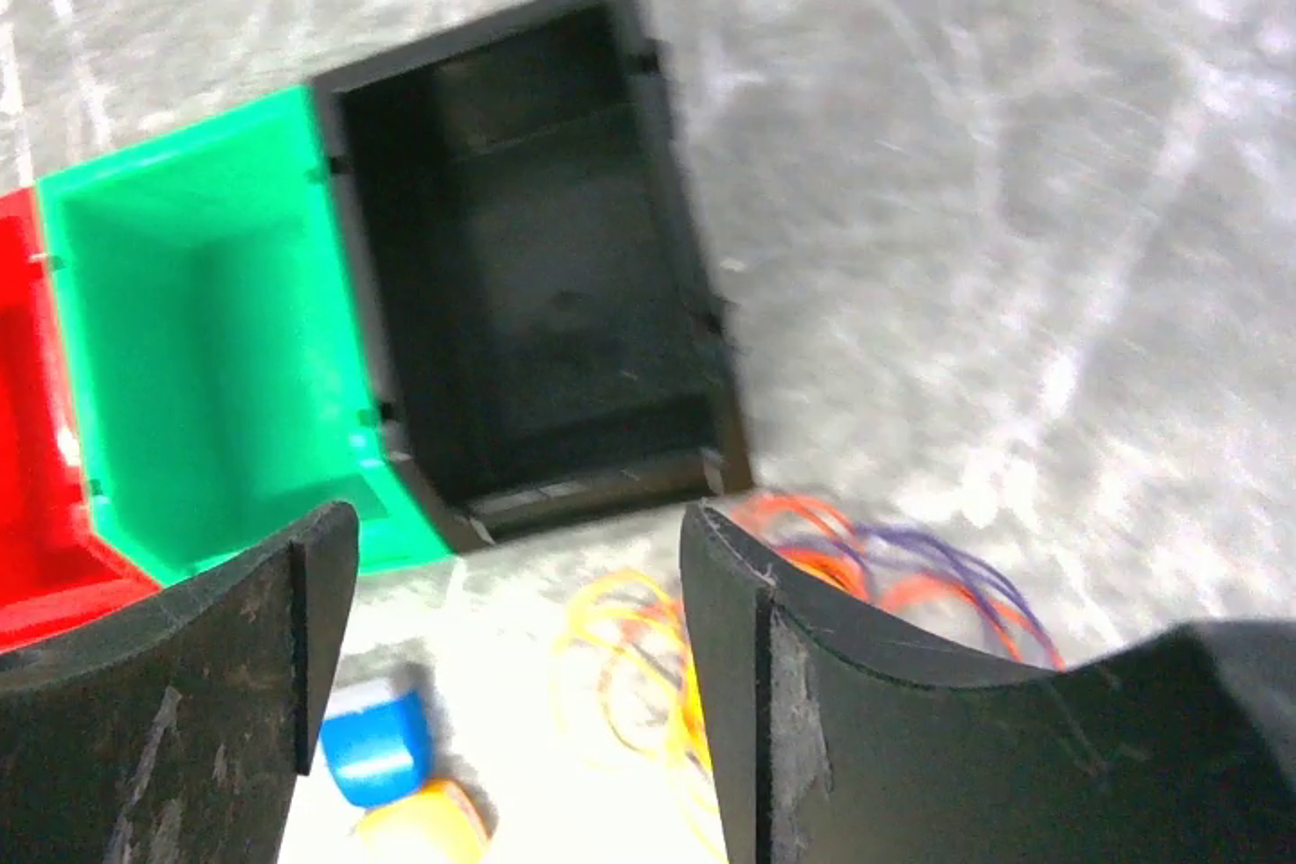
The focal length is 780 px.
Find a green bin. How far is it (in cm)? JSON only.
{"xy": [227, 418], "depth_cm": 36.5}
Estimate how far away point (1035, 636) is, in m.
0.29
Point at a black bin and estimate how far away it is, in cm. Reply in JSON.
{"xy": [540, 306], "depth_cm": 33.7}
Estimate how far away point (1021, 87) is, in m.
0.30
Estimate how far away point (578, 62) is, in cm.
28.8
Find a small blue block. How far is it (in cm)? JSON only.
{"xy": [377, 738], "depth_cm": 32.4}
